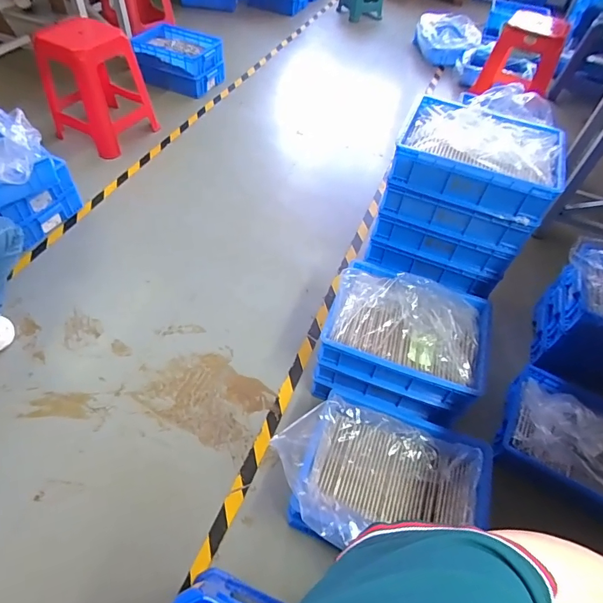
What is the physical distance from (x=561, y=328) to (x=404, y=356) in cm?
56.3

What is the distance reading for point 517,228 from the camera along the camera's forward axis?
108.0cm

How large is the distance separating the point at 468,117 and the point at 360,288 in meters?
0.51

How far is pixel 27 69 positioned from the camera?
2228mm

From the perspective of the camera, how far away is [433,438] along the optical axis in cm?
100.2

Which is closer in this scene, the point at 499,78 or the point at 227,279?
the point at 227,279

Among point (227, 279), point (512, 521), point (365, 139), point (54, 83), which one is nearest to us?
point (512, 521)

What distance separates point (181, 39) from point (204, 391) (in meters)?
2.01

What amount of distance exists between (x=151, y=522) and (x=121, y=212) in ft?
3.89

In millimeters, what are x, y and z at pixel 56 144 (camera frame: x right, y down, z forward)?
(-1135, -728, 1933)

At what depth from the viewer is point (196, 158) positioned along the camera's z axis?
195.7 centimetres

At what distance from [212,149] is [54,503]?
1573 millimetres

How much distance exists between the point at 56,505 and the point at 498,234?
1333mm

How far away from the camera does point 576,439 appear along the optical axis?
109.1cm

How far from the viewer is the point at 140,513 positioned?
3.430 ft

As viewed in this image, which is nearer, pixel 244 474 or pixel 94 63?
pixel 244 474

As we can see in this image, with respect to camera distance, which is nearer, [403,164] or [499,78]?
[403,164]

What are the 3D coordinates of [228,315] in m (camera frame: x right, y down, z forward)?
(-0.251, 0.047, 1.436)

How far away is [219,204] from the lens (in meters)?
1.86

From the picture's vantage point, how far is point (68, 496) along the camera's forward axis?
1048mm

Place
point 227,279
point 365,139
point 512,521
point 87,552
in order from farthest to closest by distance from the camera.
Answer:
point 365,139 > point 227,279 > point 512,521 > point 87,552

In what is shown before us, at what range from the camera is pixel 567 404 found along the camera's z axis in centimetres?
105.6

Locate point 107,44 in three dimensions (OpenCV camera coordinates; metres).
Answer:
(-0.754, -0.998, 1.619)
